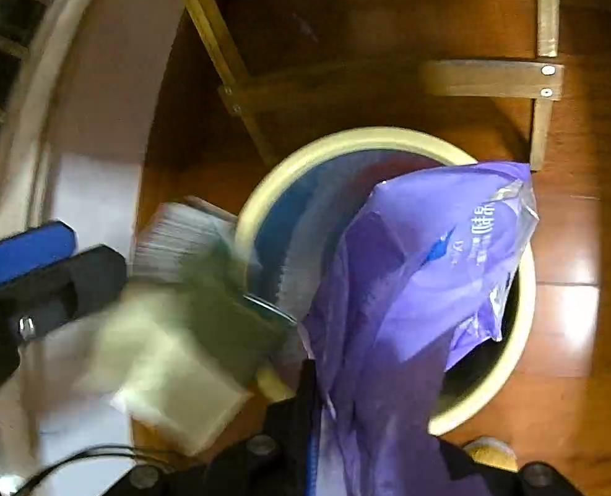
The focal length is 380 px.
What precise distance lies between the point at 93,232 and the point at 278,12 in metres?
0.529

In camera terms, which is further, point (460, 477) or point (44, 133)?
point (44, 133)

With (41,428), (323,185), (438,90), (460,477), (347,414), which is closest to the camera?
(460,477)

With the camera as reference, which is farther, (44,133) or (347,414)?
(44,133)

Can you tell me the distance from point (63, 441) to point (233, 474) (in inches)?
22.93

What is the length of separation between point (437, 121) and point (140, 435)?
2.436 feet

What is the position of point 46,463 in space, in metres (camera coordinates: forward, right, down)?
(0.405, -0.405, 0.313)

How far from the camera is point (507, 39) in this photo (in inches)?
18.55

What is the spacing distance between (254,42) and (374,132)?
20.37 inches

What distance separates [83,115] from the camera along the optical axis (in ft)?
1.588

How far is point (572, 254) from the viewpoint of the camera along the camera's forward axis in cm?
40.7

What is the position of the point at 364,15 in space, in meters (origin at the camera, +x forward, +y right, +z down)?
(0.574, 0.094, -0.414)

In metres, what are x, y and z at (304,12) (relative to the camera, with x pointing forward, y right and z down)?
(0.625, -0.012, -0.450)

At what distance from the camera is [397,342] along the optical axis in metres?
0.083

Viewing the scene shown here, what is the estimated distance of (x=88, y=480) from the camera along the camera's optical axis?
0.493 m

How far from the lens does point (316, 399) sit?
91 mm

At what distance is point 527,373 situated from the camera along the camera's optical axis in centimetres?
41.5

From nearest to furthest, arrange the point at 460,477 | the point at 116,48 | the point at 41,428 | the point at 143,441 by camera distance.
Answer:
the point at 460,477, the point at 41,428, the point at 116,48, the point at 143,441

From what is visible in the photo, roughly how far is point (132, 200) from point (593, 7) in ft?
2.830

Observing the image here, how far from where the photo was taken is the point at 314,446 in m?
0.081

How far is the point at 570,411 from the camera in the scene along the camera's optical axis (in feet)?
1.248

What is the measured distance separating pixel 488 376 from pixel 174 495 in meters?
0.227

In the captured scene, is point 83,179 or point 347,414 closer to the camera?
point 347,414
